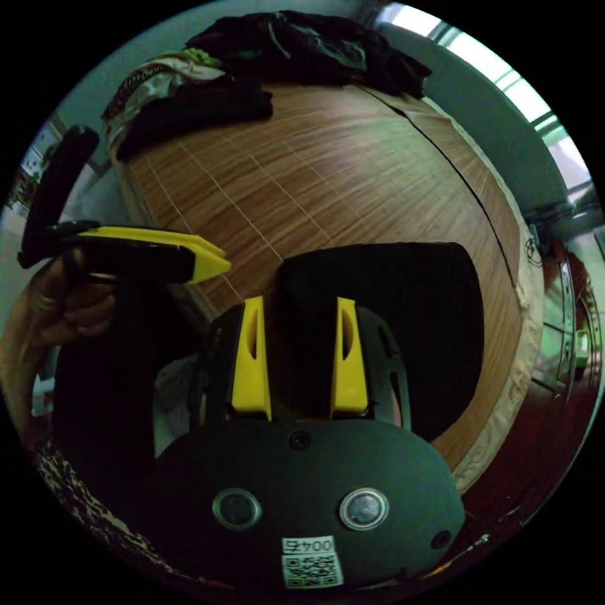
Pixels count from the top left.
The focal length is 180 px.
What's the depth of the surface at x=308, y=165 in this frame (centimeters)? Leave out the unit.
21.9
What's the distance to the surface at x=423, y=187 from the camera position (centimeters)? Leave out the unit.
26.0
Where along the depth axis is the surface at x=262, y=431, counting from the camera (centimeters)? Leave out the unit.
4.6
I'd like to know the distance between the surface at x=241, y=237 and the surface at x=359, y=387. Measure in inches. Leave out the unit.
7.8
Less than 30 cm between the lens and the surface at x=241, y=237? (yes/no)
yes
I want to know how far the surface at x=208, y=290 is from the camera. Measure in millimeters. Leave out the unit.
184
